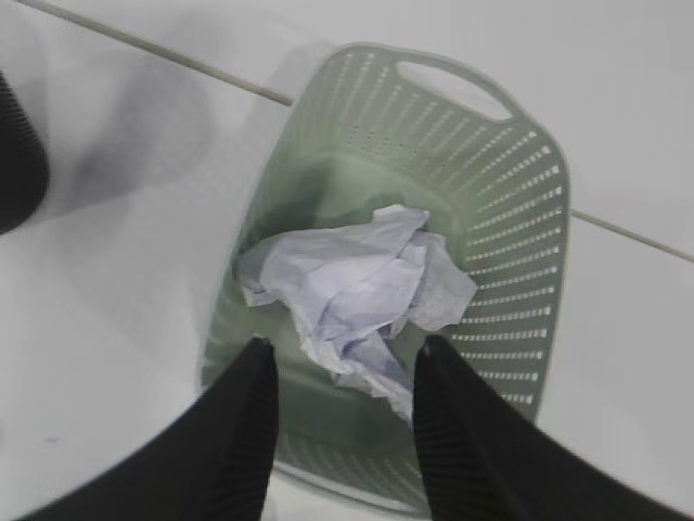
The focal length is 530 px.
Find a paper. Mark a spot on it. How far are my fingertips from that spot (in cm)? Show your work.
Where the fingertips would meet: at (344, 351), depth ~ 12.1 cm
Paper: at (358, 288), depth ~ 26.9 cm
Forward = object depth - fingertip depth = 26.9 - 12.1 = 14.8 cm
Right of the fingertips ~ 0.5 cm
Down from the fingertips ~ -0.1 cm
Distance = sqrt(forward**2 + right**2 + down**2) = sqrt(14.8**2 + 0.5**2 + (-0.1)**2) = 14.8 cm
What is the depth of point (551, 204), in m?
0.292
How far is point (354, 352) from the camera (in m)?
0.261
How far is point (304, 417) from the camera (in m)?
0.299
